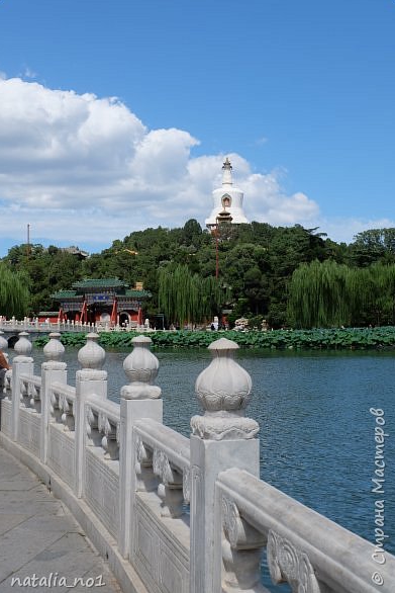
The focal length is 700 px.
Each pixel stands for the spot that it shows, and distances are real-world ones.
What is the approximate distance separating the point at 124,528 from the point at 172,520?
0.70 meters

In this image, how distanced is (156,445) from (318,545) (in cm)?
160

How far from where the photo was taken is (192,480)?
2.57 metres

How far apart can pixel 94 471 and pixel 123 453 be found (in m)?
0.89

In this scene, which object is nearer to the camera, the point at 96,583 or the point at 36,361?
the point at 96,583

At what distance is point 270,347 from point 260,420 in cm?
2706

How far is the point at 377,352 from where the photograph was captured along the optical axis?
115 feet

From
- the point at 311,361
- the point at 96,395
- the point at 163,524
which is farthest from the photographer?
the point at 311,361

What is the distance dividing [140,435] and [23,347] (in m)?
4.83

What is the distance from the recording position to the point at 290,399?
630 inches

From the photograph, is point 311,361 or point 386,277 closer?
point 311,361

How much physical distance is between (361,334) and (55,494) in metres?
33.8

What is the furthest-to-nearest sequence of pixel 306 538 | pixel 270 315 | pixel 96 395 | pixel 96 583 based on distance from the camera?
pixel 270 315
pixel 96 395
pixel 96 583
pixel 306 538

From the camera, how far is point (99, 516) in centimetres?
432

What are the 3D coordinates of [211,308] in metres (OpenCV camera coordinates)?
(1.09, 0.90, 54.21)

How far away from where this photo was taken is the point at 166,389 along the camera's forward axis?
60.3ft

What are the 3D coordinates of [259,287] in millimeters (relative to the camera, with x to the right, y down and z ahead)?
(4769, -663, 54219)

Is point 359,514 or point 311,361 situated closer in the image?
point 359,514

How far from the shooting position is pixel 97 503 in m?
4.40

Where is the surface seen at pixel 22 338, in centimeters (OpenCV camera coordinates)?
(-206, 49, 824)

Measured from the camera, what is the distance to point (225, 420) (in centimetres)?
238

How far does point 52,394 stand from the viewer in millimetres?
6146

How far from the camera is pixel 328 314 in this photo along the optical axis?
4033cm
